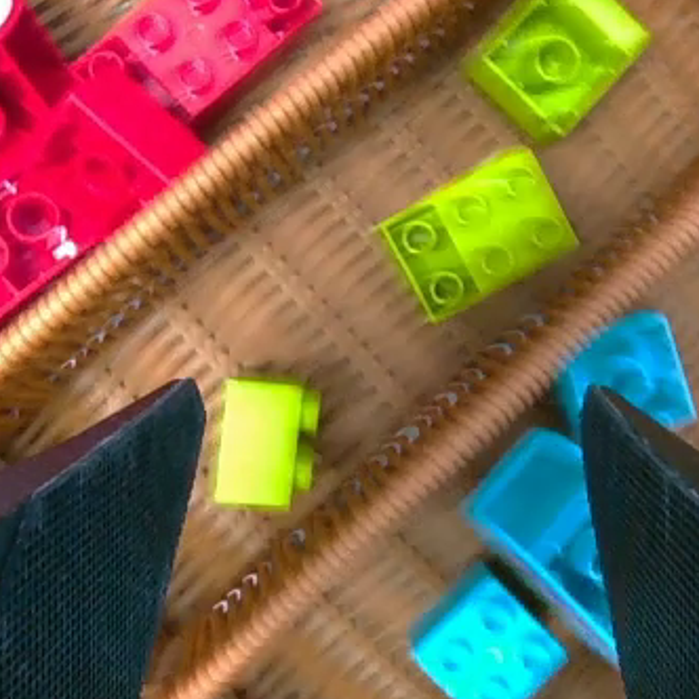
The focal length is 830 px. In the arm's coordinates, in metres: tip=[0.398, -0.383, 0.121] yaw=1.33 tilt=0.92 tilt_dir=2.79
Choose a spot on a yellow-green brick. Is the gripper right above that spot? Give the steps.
Yellow-green brick: at (270, 417)
Going straight down, the gripper lands at: (356, 367)
Offset right in the picture ~ -0.023 m
Offset up in the picture ~ -0.011 m
Picture right, in the arm's axes = (cos(yaw), sin(yaw)) = (cos(1.33), sin(1.33)) = (0.238, 0.971)
Picture up, in the arm's axes = (-sin(yaw), cos(yaw)) = (-0.971, 0.238)
Move = offset right * picture right + offset up * picture up = -0.023 * (0.238, 0.971) + (-0.011) * (-0.971, 0.238) = (0.005, -0.025) m
New position = tip + move = (0.398, -0.383) + (0.005, -0.025) = (0.403, -0.408) m
Length of the move = sqrt(0.005**2 + (-0.025)**2) = 0.025 m
Lined up (within 0.02 m)? 0.025 >= 0.02, so no
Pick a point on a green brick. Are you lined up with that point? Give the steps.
Green brick: at (565, 41)
Going straight down, the gripper lands at: (356, 367)
Offset right in the picture ~ 0.056 m
Offset up in the picture ~ 0.092 m
Picture right, in the arm's axes = (cos(yaw), sin(yaw)) = (cos(1.33), sin(1.33)) = (0.238, 0.971)
Picture up, in the arm's axes = (-sin(yaw), cos(yaw)) = (-0.971, 0.238)
Move = offset right * picture right + offset up * picture up = 0.056 * (0.238, 0.971) + 0.092 * (-0.971, 0.238) = (-0.076, 0.076) m
New position = tip + move = (0.398, -0.383) + (-0.076, 0.076) = (0.322, -0.307) m
Length of the move = sqrt((-0.076)**2 + 0.076**2) = 0.107 m
Lined up (within 0.02 m)? 0.107 >= 0.02, so no
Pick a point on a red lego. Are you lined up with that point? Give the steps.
Red lego: at (201, 38)
Going straight down, the gripper lands at: (356, 367)
Offset right in the picture ~ -0.044 m
Offset up in the picture ~ 0.089 m
Picture right, in the arm's axes = (cos(yaw), sin(yaw)) = (cos(1.33), sin(1.33)) = (0.238, 0.971)
Picture up, in the arm's axes = (-sin(yaw), cos(yaw)) = (-0.971, 0.238)
Move = offset right * picture right + offset up * picture up = -0.044 * (0.238, 0.971) + 0.089 * (-0.971, 0.238) = (-0.097, -0.022) m
New position = tip + move = (0.398, -0.383) + (-0.097, -0.022) = (0.301, -0.405) m
Length of the move = sqrt((-0.097)**2 + (-0.022)**2) = 0.099 m
Lined up (within 0.02 m)? 0.099 >= 0.02, so no
